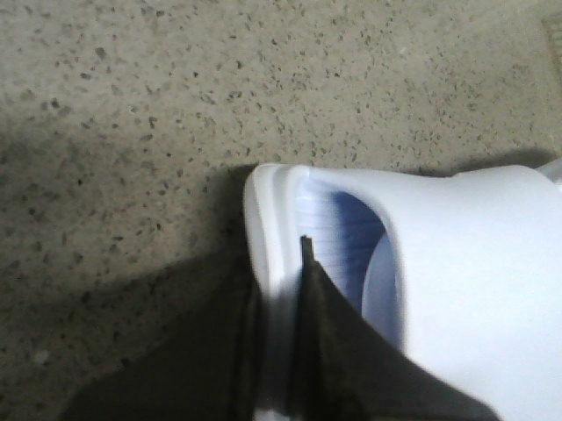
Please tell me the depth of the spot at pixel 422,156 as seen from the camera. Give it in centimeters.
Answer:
21.1
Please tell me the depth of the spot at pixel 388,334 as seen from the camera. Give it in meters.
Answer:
0.154
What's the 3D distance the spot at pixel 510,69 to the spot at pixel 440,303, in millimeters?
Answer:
210
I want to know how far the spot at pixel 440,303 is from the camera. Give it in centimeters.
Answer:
15.5
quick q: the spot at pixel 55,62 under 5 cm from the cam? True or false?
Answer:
False.
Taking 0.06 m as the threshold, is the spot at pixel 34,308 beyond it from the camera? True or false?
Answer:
True.
